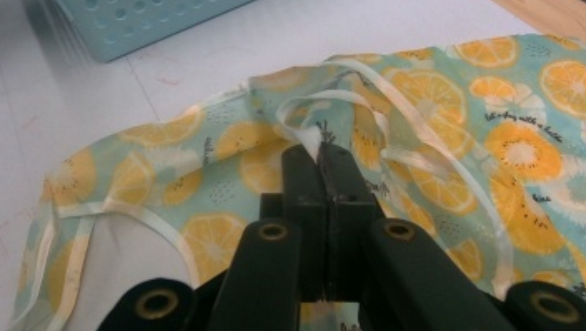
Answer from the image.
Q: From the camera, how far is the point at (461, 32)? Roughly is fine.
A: 12 in.
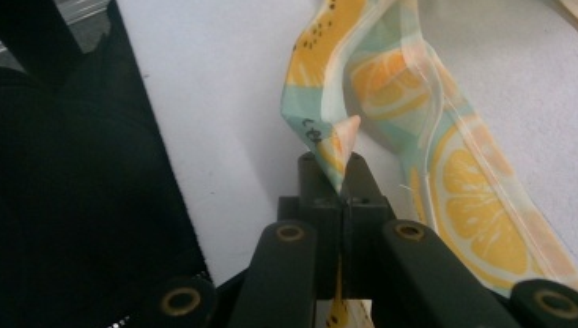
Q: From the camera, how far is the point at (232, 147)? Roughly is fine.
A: 5 in.
